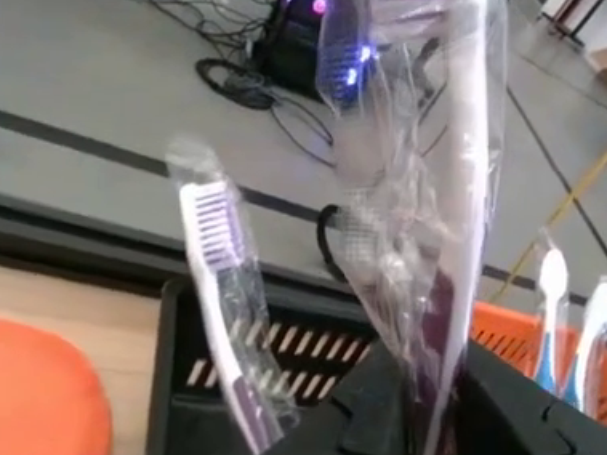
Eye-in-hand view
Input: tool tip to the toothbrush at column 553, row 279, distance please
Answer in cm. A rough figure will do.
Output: 19 cm
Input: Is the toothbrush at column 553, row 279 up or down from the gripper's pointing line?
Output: down
